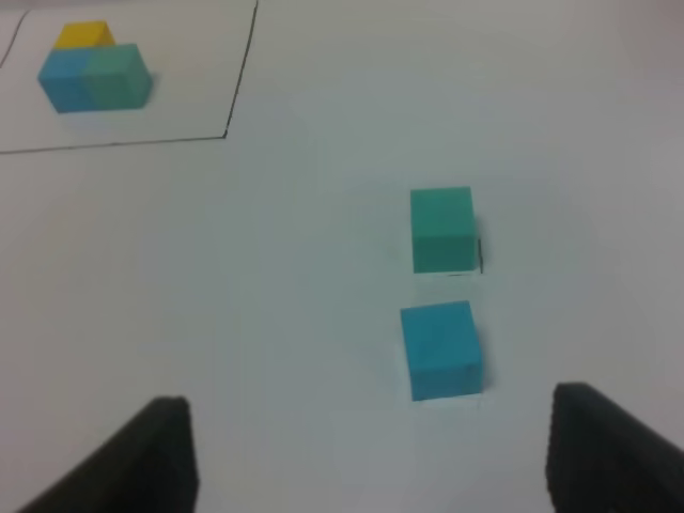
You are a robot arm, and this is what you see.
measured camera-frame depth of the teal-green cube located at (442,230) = 16.2 in.
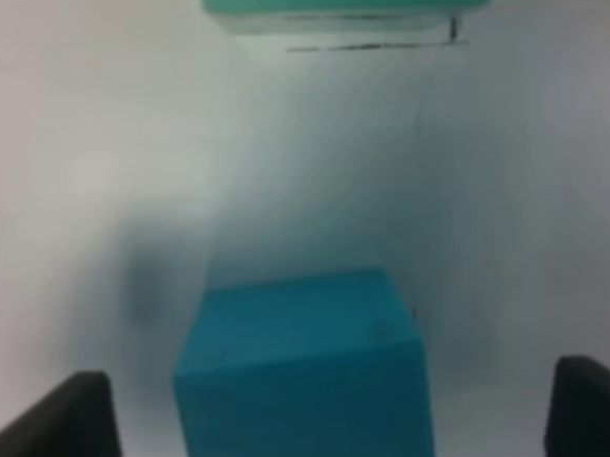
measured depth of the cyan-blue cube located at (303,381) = 4.0 in.
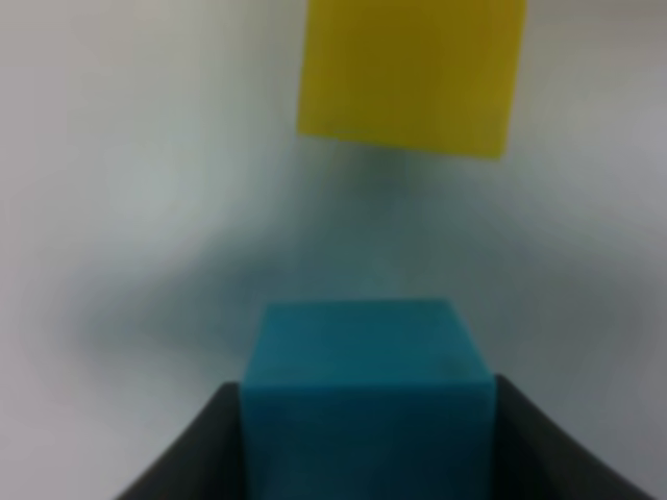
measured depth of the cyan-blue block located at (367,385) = 4.2 in.
